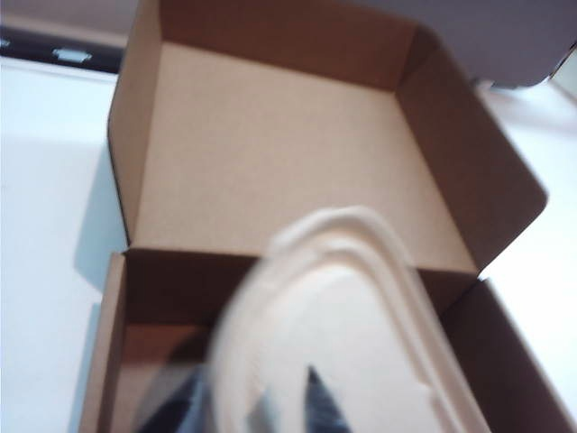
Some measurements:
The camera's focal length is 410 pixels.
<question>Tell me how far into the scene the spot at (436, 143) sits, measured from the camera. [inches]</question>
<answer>12.0</answer>
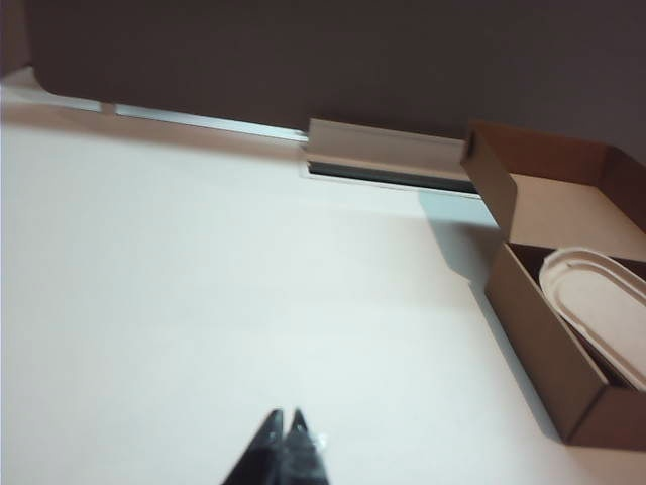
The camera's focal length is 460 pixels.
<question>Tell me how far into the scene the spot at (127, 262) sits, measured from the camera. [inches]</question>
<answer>16.7</answer>
